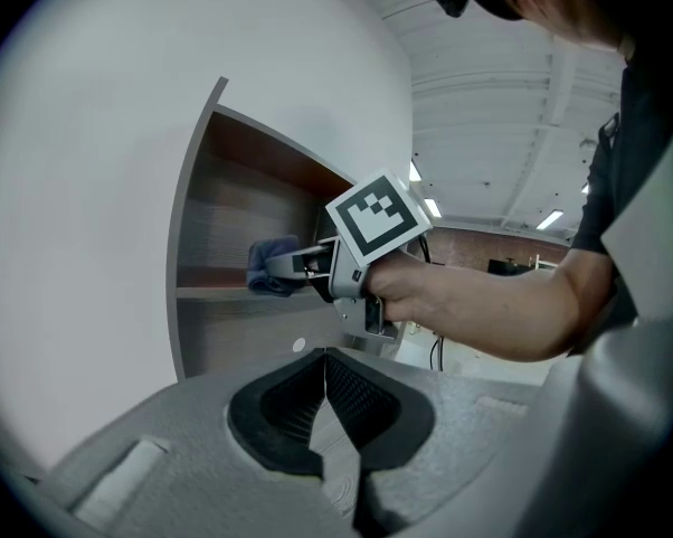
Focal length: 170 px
Which has the larger distance to the camera, point x=400, y=134 or the cloth @ x=259, y=256? Tell me briefly. Looks like point x=400, y=134.
In this picture, how far from the camera is point x=476, y=235? Tell me briefly. Maybe 4.22 meters.
Does the camera see point x=415, y=182 from a shorter distance than point x=328, y=264? No.
Checking: how far is point x=178, y=222 from my camera right now? Tell me briefly. About 0.13 meters from the camera.
